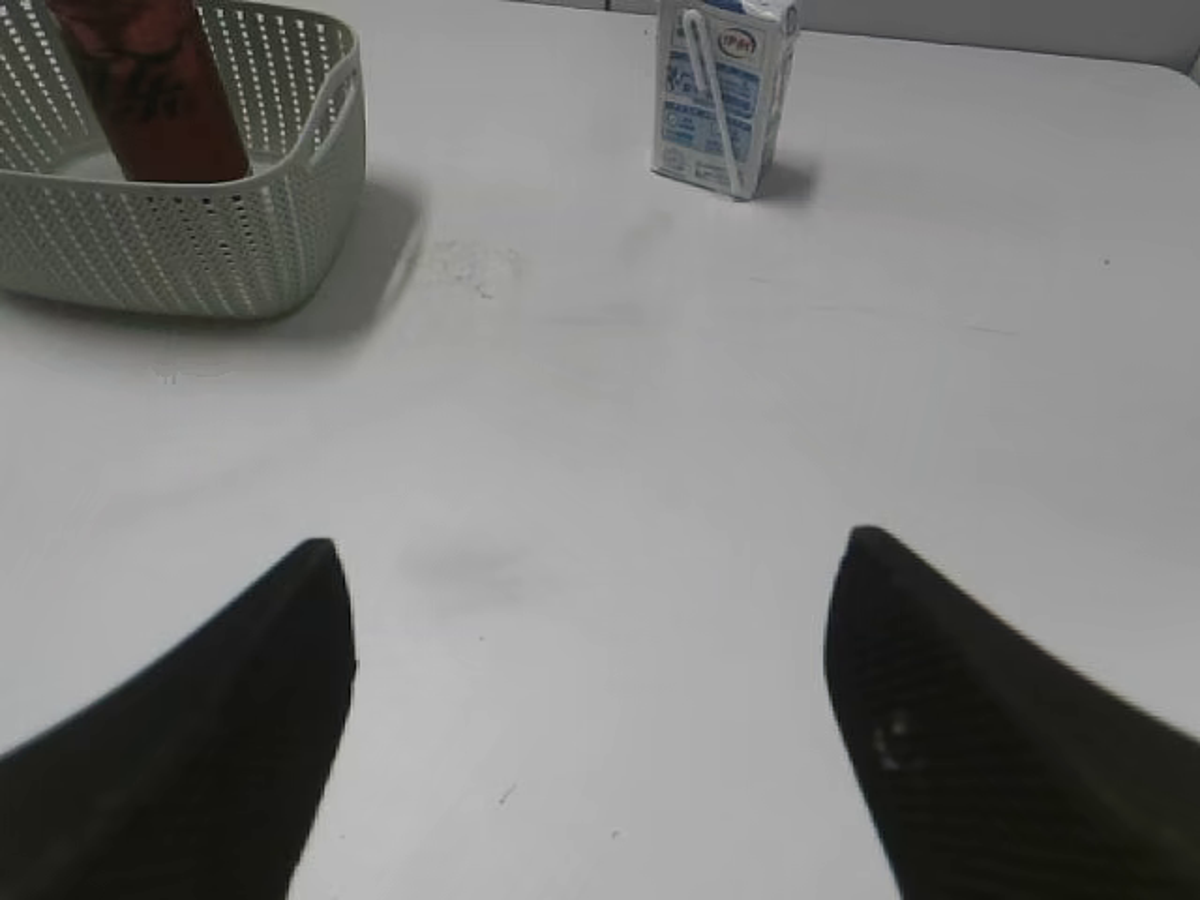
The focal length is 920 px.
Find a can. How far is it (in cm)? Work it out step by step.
Position in the image: (162, 92)
Edge pixels: (92, 108), (214, 64)
Size in the image = sqrt((214 - 92)**2 + (108 - 64)**2) = 130 px
Actual size ~ 5.3 cm
Distance from the camera = focal length * actual size / size in the image = 920 * 5.3 / 130 = 37.5 cm
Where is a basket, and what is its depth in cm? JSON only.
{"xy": [207, 233], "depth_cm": 35.8}
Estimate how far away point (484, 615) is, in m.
0.343
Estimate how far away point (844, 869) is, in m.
0.286
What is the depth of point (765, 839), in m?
0.292
